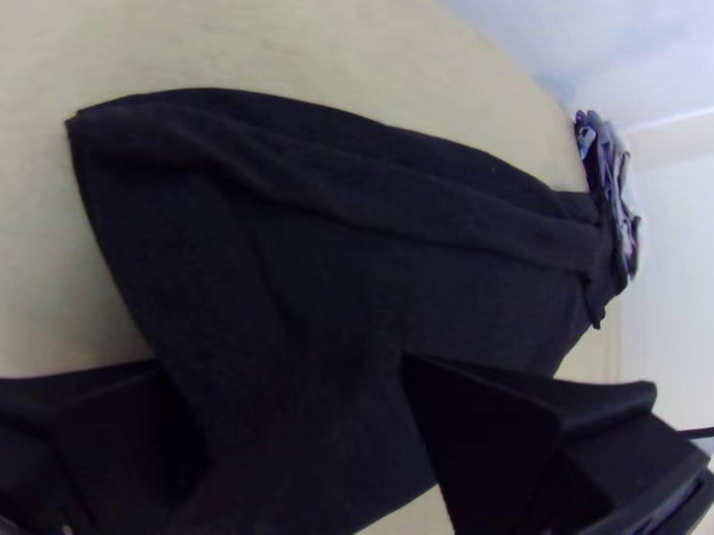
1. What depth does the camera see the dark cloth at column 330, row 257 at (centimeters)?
roughly 12.8 cm
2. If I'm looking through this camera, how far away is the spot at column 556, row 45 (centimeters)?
roughly 42.4 cm
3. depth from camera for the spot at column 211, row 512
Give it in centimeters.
roughly 8.7 cm
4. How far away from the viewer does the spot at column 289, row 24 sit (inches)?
roughly 5.8 in
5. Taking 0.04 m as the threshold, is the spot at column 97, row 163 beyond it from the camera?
yes
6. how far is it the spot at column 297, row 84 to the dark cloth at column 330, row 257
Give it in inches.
roughly 3.4 in
